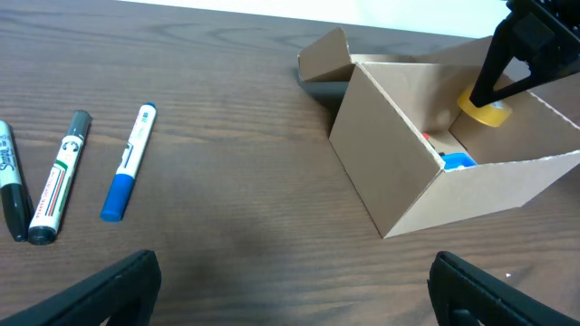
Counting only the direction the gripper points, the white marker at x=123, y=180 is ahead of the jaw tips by 5.5 inches.
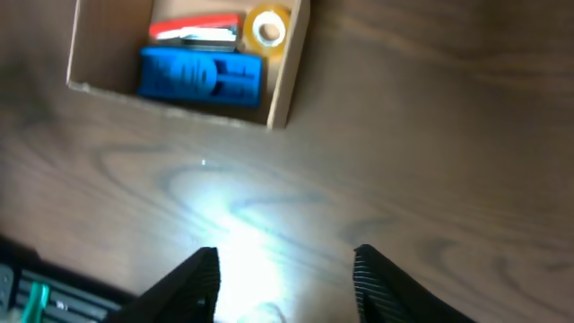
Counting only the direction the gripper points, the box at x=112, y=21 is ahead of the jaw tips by 9.7 inches.
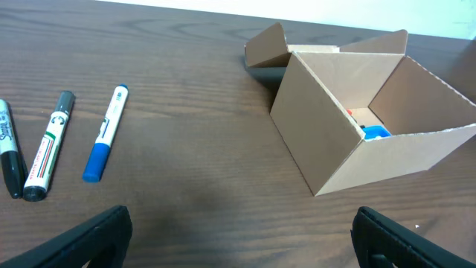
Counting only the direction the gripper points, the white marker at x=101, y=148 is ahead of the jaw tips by 5.5 inches.
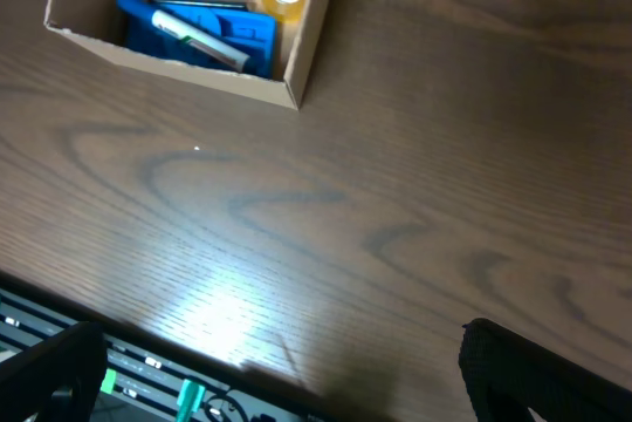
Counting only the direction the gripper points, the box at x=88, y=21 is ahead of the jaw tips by 11.1 inches.
